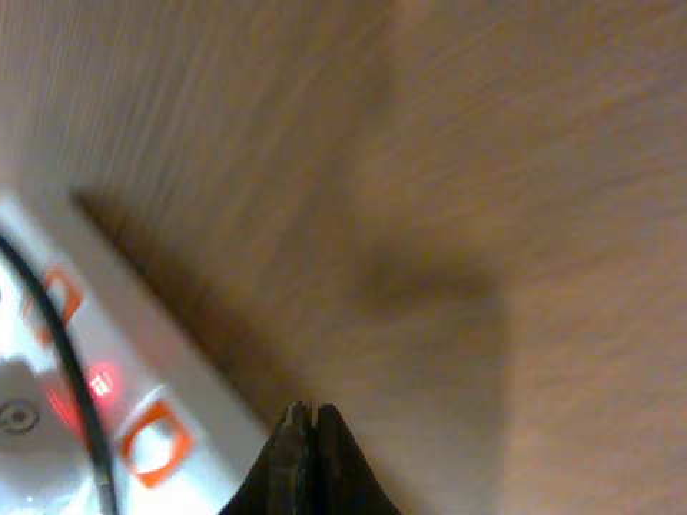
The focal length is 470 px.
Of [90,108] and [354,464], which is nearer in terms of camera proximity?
[354,464]

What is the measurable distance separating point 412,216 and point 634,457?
0.061 meters

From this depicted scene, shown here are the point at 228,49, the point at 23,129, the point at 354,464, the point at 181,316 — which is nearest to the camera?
the point at 354,464

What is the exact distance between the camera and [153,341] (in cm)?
12.9

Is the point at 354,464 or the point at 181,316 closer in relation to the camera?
the point at 354,464

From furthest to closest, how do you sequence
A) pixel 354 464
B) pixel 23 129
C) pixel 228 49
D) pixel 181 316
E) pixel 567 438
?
1. pixel 23 129
2. pixel 181 316
3. pixel 228 49
4. pixel 567 438
5. pixel 354 464

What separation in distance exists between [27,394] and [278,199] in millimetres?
81

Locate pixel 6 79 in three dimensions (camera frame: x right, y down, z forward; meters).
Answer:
(-0.132, -0.070, 0.173)

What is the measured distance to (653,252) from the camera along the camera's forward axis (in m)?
0.080

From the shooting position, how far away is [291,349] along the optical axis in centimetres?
12.4

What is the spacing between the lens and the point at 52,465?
4.22 inches

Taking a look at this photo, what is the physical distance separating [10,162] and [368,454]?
181 millimetres

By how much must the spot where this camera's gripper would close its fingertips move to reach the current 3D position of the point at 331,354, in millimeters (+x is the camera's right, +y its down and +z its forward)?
(3, -10, 23)

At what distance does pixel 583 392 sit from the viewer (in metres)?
0.090

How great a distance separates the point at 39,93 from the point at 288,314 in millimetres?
130

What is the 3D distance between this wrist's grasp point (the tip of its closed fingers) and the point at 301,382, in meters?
0.030

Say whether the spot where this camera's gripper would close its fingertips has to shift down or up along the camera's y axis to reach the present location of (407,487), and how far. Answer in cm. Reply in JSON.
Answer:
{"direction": "down", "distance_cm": 2.1}

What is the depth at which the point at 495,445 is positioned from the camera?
0.100 metres

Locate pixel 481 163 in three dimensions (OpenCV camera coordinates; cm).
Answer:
(2.6, -1.8, 9.1)

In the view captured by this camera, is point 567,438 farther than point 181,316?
No

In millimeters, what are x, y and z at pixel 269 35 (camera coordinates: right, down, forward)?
(-18, -53, 110)

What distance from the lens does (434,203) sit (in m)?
0.097

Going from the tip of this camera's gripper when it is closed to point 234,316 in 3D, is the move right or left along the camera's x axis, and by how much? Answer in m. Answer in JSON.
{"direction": "left", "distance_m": 0.026}

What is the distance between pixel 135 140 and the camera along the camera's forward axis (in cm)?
14.1

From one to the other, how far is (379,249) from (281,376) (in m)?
0.048

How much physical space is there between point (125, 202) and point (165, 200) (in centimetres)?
2.0

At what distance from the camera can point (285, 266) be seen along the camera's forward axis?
0.120 metres
